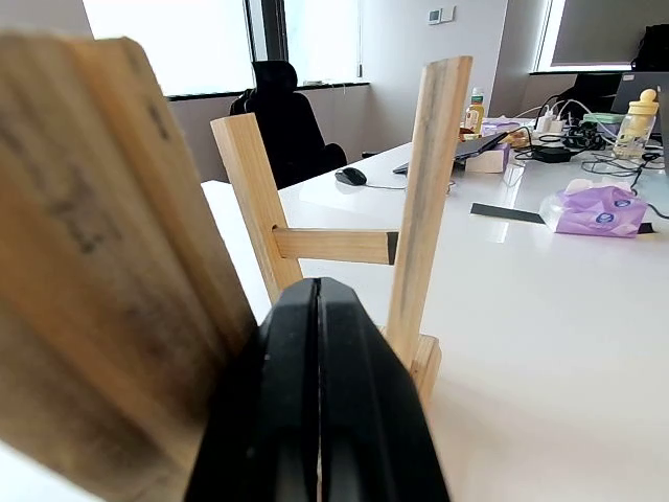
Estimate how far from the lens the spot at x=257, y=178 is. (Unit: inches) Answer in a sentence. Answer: The distance from the camera to the spot at x=257, y=178 is 7.4 inches.
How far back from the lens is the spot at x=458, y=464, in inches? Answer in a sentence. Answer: In camera coordinates, the spot at x=458, y=464 has a depth of 9.1 inches.
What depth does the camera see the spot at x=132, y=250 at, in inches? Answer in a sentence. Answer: In camera coordinates, the spot at x=132, y=250 has a depth of 2.5 inches.
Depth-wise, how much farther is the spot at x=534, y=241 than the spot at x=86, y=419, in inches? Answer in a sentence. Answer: From the camera, the spot at x=534, y=241 is more distant than the spot at x=86, y=419 by 18.3 inches.
